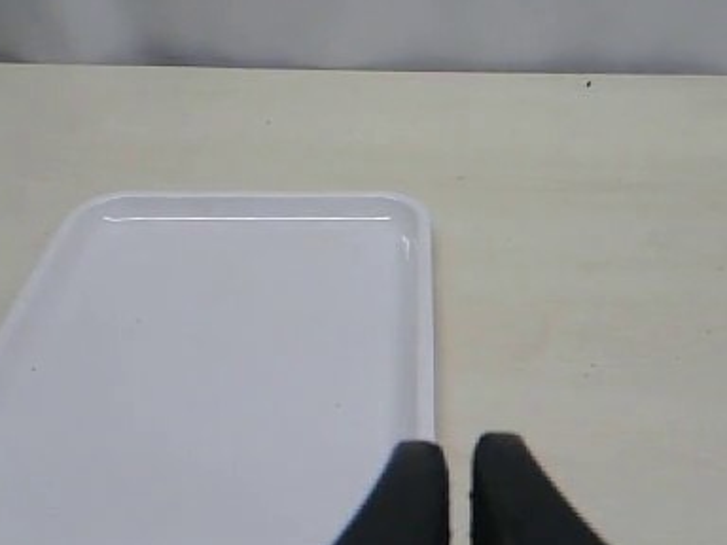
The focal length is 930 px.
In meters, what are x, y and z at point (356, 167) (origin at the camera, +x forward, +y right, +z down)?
(0.612, -0.004, -0.069)

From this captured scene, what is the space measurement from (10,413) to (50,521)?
0.069 m

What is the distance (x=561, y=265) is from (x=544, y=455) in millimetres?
149

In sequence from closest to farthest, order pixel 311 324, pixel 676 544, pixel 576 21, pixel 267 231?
pixel 676 544
pixel 311 324
pixel 267 231
pixel 576 21

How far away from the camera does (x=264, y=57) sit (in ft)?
2.479

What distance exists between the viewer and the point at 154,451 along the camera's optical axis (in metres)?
0.395

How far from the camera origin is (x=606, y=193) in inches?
22.73

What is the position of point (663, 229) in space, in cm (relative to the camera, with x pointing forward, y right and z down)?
(53.9, 17.6, -2.5)

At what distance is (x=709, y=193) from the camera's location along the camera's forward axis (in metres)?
0.576

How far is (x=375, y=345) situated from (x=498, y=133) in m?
0.259

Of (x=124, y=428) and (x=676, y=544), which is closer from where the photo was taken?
(x=676, y=544)

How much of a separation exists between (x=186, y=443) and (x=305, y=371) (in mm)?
65

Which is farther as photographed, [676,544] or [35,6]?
[35,6]

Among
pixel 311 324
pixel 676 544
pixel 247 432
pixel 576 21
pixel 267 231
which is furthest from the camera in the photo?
pixel 576 21

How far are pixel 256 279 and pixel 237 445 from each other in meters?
0.122

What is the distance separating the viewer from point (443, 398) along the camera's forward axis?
16.54 inches

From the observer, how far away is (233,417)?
411 mm

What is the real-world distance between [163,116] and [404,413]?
1.175 feet

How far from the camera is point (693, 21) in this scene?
2.310ft

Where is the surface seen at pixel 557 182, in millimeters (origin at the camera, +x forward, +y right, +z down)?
(590, 124, -58)

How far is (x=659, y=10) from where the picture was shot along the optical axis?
702mm

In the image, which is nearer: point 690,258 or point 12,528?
point 12,528

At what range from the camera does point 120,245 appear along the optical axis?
0.525 m
